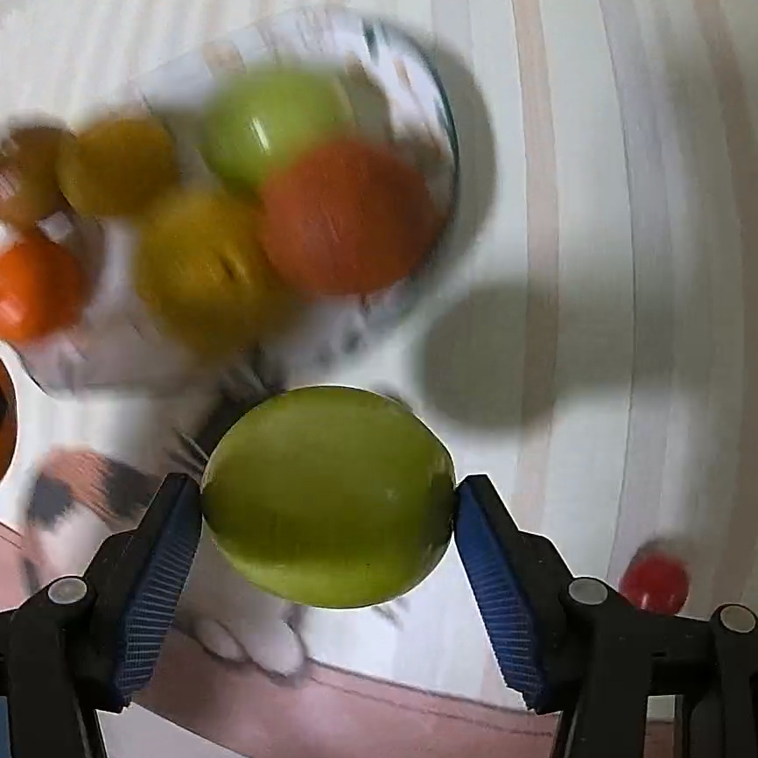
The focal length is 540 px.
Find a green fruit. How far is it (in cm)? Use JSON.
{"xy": [326, 532], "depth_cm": 10.0}
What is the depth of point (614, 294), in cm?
17.2
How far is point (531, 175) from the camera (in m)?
0.189
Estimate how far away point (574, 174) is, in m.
0.181
